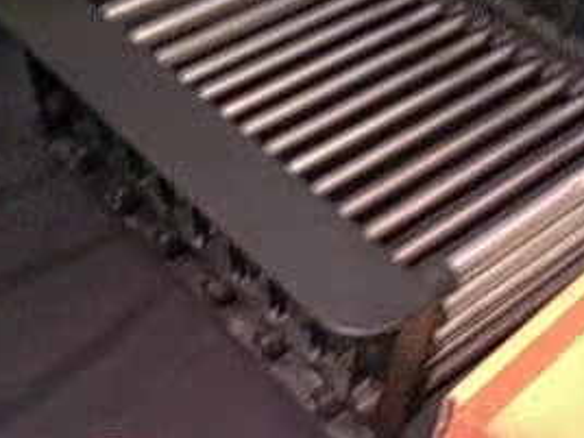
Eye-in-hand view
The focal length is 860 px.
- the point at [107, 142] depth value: 37.0 centimeters.
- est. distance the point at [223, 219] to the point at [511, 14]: 26.4 centimeters.
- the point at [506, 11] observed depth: 45.5 centimeters.
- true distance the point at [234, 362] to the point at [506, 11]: 24.5 centimeters.
